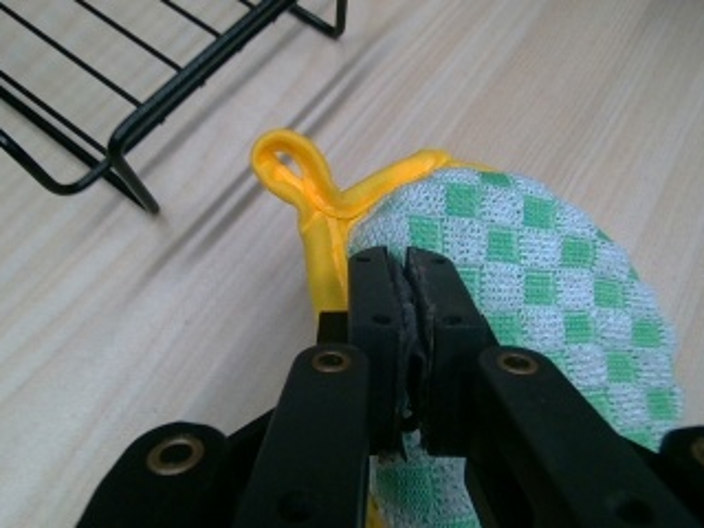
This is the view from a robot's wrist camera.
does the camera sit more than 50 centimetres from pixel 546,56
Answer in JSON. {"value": false}
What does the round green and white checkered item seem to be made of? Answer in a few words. Woven fabric
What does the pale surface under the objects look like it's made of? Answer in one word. Wood
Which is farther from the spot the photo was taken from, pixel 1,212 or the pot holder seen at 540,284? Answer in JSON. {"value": "pixel 1,212"}
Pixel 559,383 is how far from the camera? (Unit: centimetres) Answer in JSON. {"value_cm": 6.7}
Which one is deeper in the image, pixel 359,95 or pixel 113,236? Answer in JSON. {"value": "pixel 359,95"}
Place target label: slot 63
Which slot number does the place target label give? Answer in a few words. Slot 63
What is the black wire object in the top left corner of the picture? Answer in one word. Rack
